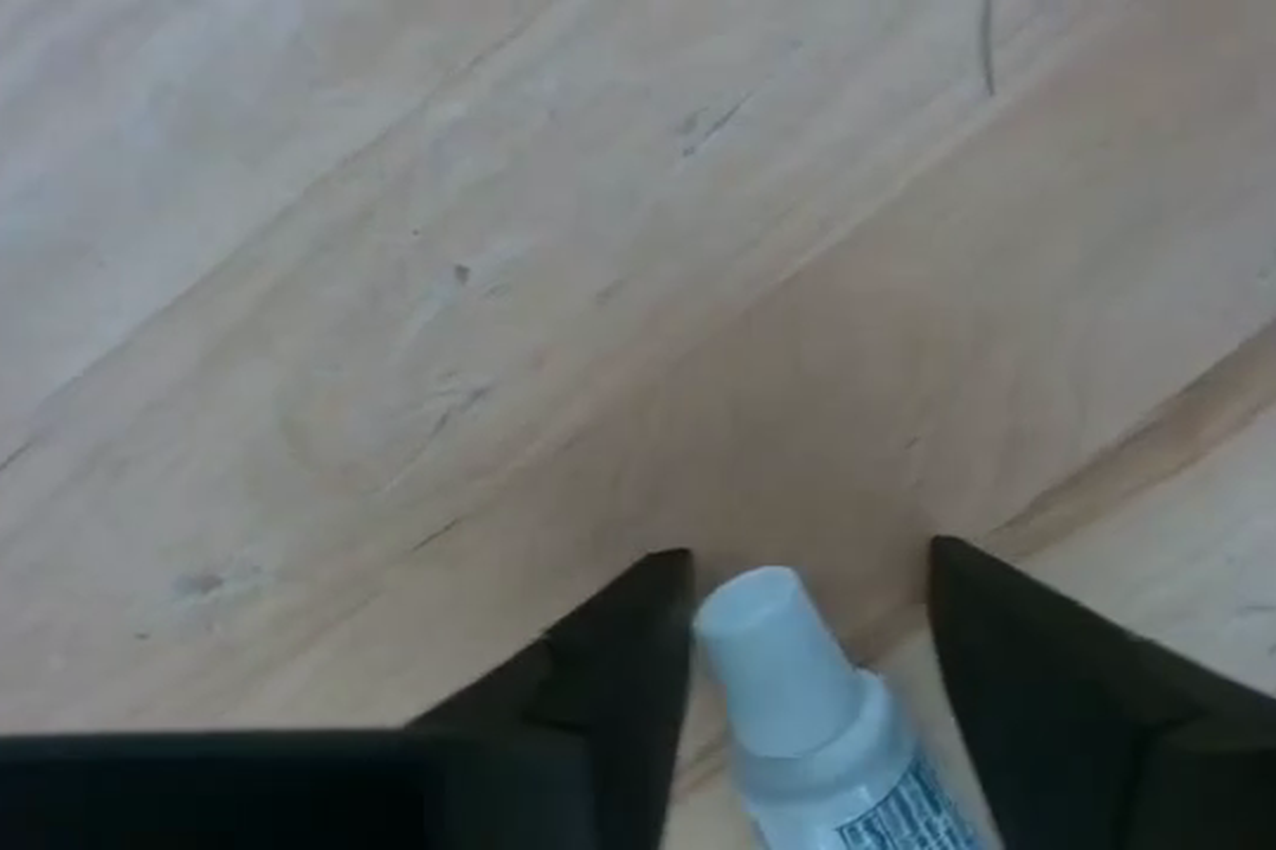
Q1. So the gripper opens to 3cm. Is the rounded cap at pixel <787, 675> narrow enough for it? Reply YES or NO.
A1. YES

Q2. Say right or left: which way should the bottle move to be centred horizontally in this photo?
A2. left

